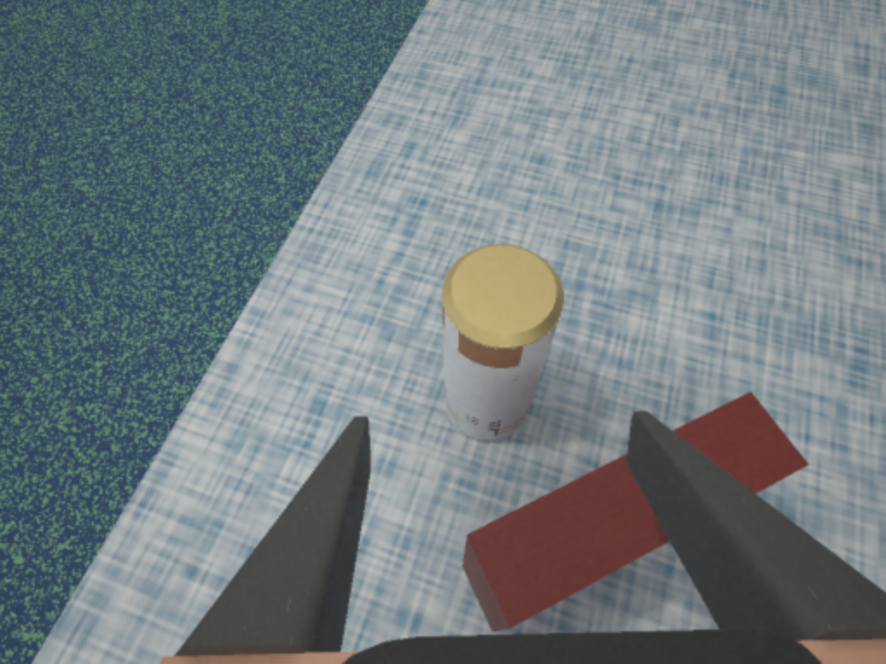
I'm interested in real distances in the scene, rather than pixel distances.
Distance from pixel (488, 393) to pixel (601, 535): 86 mm
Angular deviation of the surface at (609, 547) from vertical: 90°
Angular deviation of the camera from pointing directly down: 28°
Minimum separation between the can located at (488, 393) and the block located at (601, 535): 53 mm
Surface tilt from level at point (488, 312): 0°
